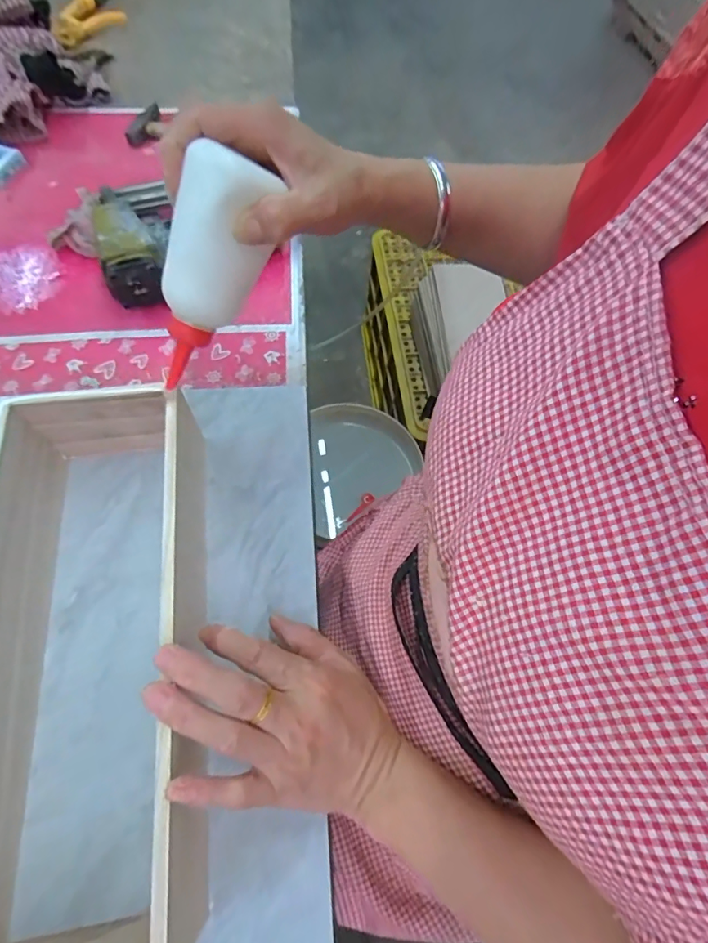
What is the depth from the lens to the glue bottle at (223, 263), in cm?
30.4
